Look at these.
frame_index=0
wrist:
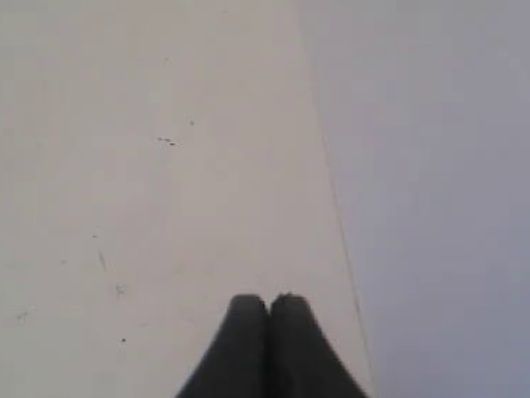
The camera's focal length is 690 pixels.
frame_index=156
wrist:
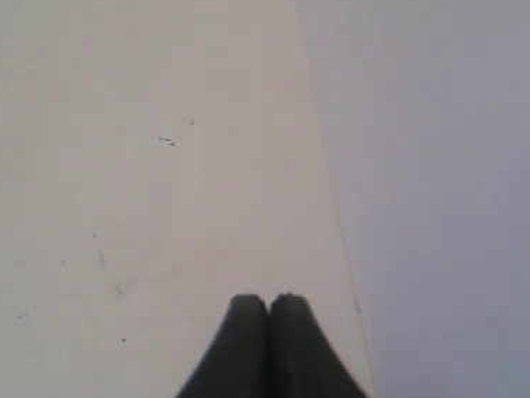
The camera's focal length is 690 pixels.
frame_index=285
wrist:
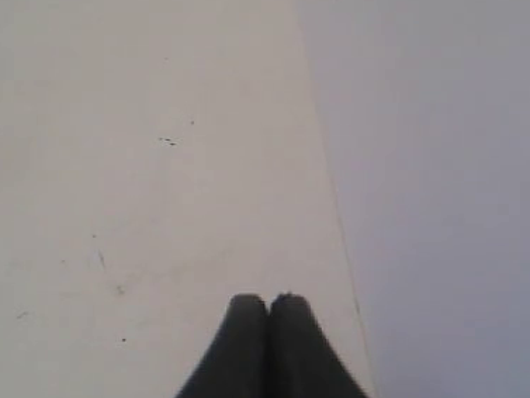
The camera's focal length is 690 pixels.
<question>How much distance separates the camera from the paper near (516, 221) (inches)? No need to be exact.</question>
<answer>Roughly 11 inches.</answer>
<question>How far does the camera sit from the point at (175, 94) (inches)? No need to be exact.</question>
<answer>Roughly 13 inches.</answer>
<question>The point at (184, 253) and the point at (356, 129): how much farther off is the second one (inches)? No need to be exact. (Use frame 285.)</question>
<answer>Roughly 2 inches.</answer>
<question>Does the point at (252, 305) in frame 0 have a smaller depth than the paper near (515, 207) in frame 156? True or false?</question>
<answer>True.</answer>
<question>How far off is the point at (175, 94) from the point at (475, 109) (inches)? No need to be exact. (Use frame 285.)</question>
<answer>Roughly 6 inches.</answer>
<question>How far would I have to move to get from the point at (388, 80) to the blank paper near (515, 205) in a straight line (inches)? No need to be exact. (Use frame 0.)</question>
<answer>Roughly 4 inches.</answer>
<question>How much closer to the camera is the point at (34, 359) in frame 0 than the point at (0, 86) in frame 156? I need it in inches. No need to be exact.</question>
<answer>4 inches.</answer>
